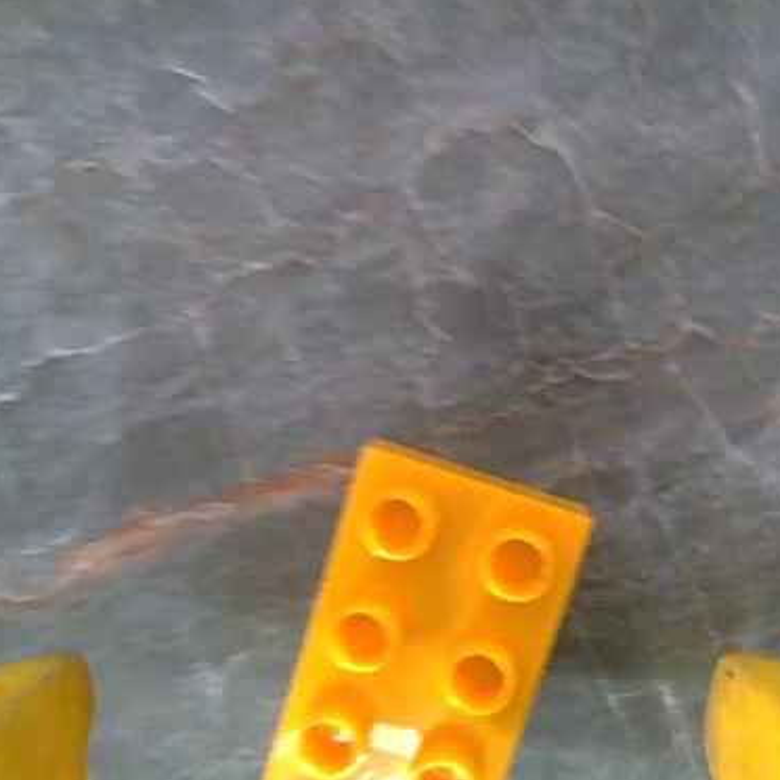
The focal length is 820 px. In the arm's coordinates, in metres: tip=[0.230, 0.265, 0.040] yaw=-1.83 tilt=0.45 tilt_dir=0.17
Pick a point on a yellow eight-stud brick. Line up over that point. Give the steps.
Yellow eight-stud brick: pixel (428, 686)
Where the gripper would land: (425, 645)
Gap right in the image ≈ 0.001 m
Gap up in the image ≈ -0.006 m
Image right, in the arm's axes = (cos(yaw), sin(yaw)) = (cos(-1.83), sin(-1.83)) = (-0.256, -0.967)
Image up, in the arm's axes = (-sin(yaw), cos(yaw)) = (0.967, -0.256)
Move = gap right * image right + gap up * image up = 0.001 * (-0.256, -0.967) + (-0.006) * (0.967, -0.256) = (-0.006, 0.001) m
Target = tip + move = (0.230, 0.265) + (-0.006, 0.001) = (0.224, 0.266) m
Distance to move = sqrt((-0.006)^2 + 0.001^2) = 0.006 m
Lined up before the move (within 0.02 m)? 0.006 < 0.02, so yes
